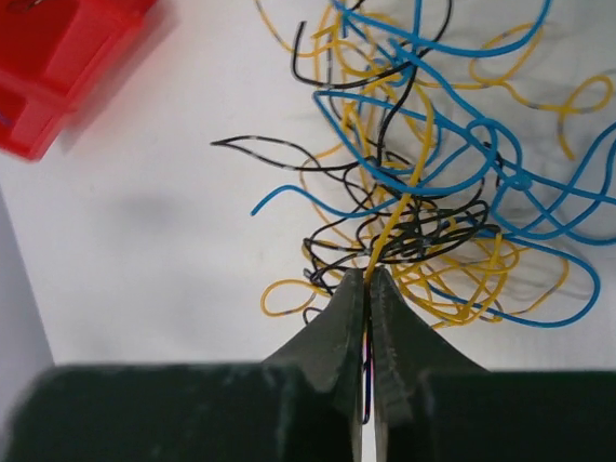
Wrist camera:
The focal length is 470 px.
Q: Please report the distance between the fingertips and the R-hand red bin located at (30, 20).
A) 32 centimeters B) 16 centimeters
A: A
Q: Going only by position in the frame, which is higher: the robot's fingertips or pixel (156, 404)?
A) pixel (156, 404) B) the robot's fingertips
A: B
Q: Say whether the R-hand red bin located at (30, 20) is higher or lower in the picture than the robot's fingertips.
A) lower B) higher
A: B
